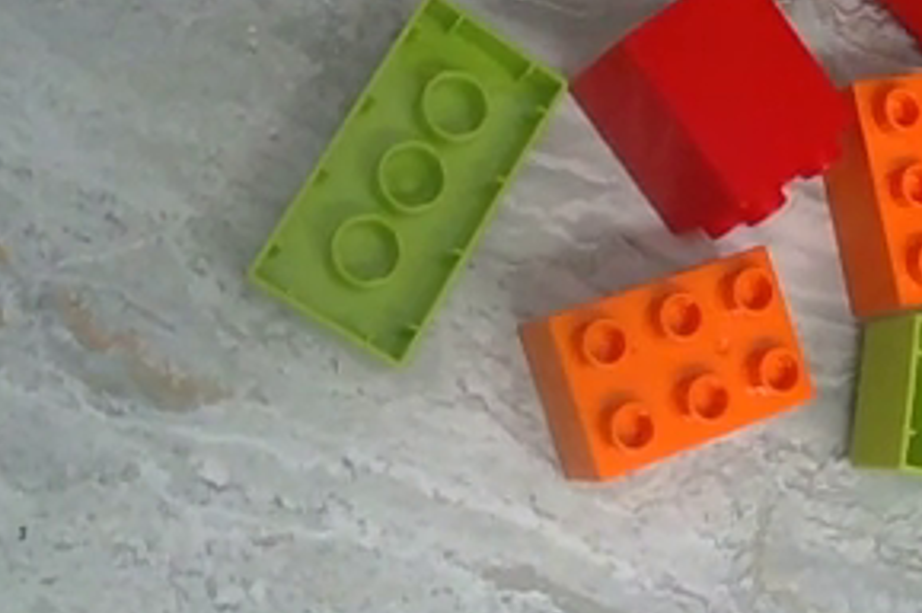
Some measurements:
**Rotate the picture 90 degrees anticlockwise: which edge, top or bottom, is the loose bricks now closer to?**
Top

**After a horizontal flip of this frame, like a selfie preview, where would the loose bricks appear: left or right?**
Left

